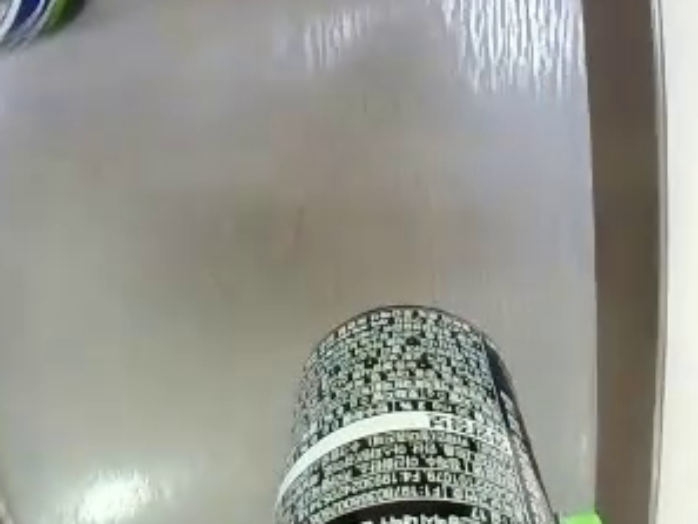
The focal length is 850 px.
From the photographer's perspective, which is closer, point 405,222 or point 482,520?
point 482,520

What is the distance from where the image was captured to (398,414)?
13.8 centimetres

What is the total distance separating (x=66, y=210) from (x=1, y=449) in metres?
0.113

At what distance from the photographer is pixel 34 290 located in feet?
0.985

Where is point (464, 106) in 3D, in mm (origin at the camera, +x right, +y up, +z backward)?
(37, 50, -270)

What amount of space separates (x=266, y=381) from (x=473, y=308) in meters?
0.080

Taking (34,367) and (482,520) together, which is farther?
(34,367)

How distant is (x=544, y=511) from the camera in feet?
0.430

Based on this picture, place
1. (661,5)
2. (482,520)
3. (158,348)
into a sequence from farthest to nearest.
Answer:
(158,348) → (661,5) → (482,520)

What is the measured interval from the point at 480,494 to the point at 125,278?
206 millimetres

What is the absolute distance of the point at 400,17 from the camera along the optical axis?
0.260 meters

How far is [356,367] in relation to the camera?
158 mm

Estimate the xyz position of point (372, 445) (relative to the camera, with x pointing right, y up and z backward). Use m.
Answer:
(0.004, -0.029, -0.130)

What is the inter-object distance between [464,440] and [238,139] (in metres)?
0.170

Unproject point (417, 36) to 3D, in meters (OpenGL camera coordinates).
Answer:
(0.021, 0.072, -0.262)

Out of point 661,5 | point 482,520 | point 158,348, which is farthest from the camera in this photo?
point 158,348

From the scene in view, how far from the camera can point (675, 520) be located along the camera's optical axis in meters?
0.326

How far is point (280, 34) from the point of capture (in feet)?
0.865

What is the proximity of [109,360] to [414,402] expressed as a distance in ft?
0.643

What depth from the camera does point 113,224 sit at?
0.289 metres

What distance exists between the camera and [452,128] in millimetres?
272

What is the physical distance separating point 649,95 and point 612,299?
7.6 cm

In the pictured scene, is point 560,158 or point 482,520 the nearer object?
point 482,520
